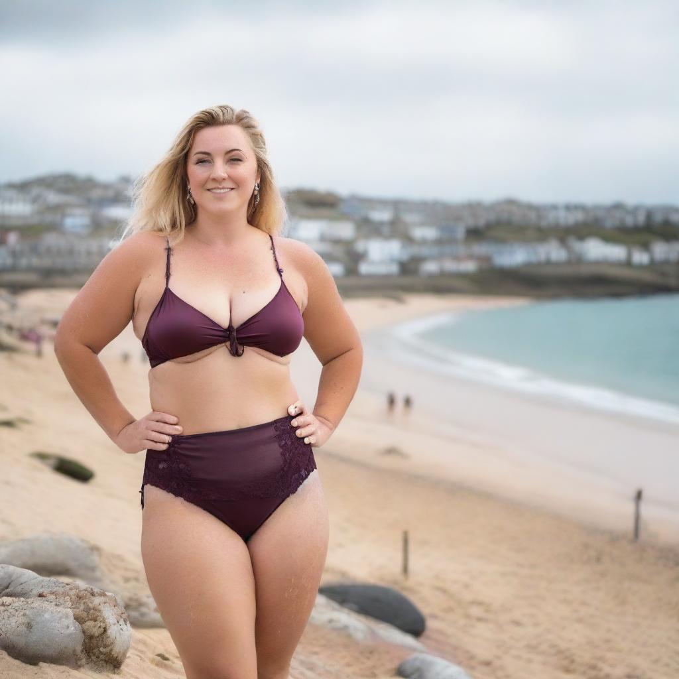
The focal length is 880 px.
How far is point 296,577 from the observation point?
2.56 metres

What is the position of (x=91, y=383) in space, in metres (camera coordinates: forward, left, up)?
(2.69, 0.76, -0.14)

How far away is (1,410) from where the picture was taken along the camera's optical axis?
12.8 metres

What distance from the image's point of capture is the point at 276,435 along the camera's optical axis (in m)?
2.59

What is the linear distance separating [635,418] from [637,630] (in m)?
14.6

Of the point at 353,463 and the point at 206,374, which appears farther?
the point at 353,463

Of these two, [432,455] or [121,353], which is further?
[121,353]

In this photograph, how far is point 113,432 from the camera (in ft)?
8.93

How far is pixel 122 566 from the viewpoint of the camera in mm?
6234

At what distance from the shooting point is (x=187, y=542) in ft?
8.01

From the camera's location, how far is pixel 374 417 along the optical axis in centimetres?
2048

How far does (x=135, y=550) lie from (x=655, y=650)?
178 inches

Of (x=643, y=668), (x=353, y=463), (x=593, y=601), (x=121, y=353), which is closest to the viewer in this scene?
(x=643, y=668)

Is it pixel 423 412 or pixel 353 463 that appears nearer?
pixel 353 463

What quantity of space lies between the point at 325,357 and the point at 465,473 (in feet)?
41.0

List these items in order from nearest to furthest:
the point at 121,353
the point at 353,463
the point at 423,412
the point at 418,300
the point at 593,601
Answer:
the point at 593,601 < the point at 353,463 < the point at 423,412 < the point at 121,353 < the point at 418,300

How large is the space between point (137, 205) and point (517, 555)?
8.51 metres

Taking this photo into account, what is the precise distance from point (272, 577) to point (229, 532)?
19cm

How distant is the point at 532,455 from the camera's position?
677 inches

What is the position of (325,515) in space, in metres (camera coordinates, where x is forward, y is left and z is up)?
(2.66, 0.04, -0.53)

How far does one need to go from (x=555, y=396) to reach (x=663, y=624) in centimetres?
1741

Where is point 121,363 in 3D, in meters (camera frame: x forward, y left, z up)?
(25.61, 6.36, -0.69)

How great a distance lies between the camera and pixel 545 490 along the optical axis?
14234 millimetres
